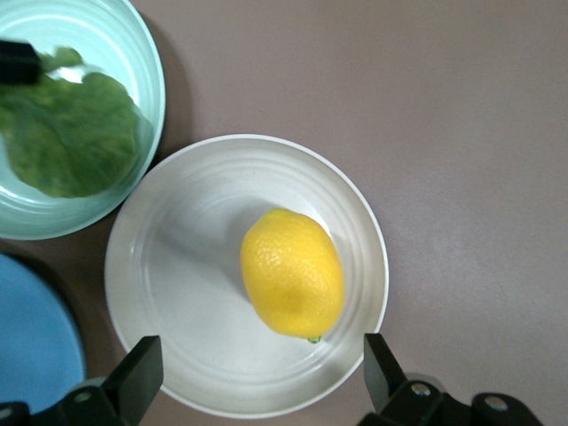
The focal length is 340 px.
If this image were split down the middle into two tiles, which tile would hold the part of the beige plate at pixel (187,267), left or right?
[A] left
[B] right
[A]
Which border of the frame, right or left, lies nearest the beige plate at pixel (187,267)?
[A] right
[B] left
[B]
